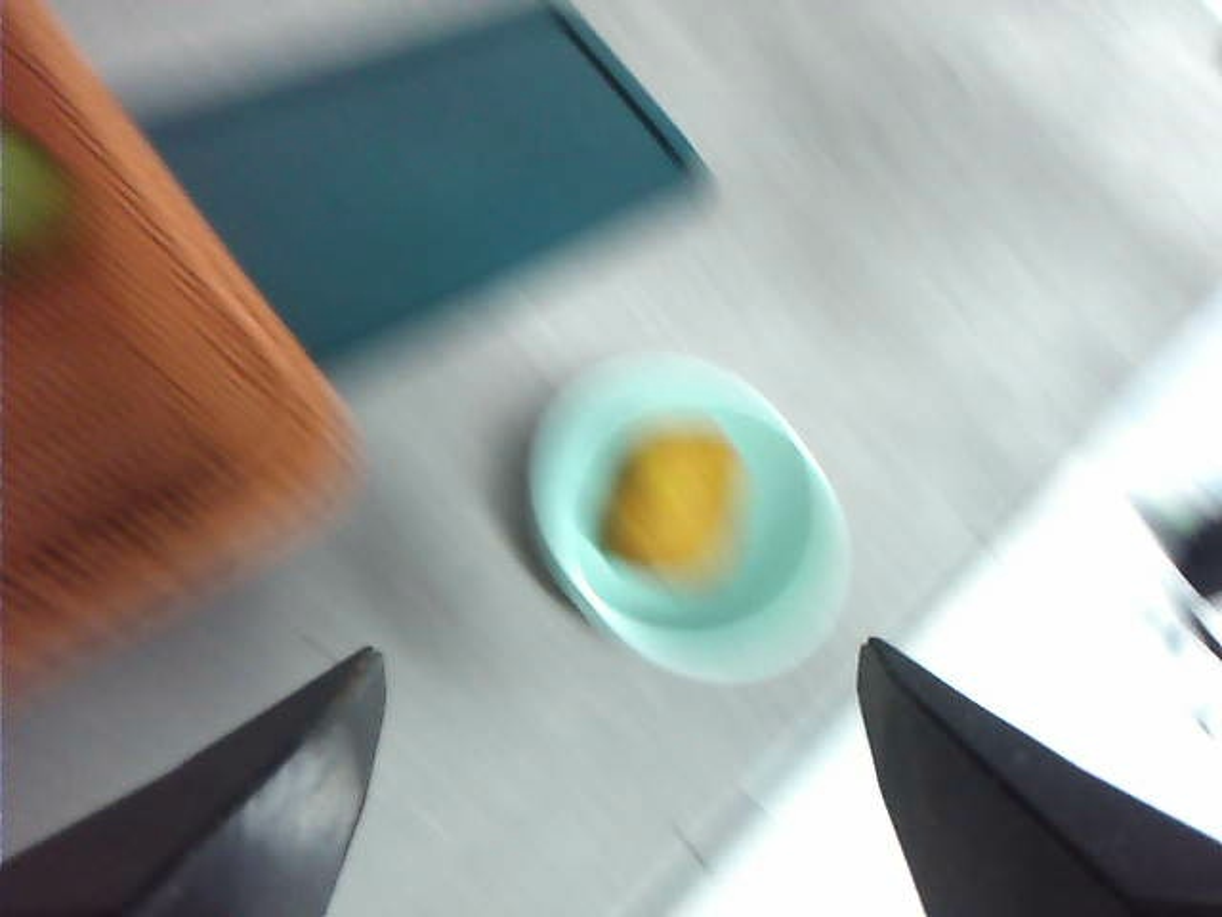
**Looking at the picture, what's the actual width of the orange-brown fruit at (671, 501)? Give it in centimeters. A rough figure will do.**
About 5 cm.

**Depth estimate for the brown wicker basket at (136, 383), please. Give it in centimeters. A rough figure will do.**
That's 32 cm.

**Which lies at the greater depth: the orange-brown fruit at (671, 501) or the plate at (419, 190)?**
Looks like the plate.

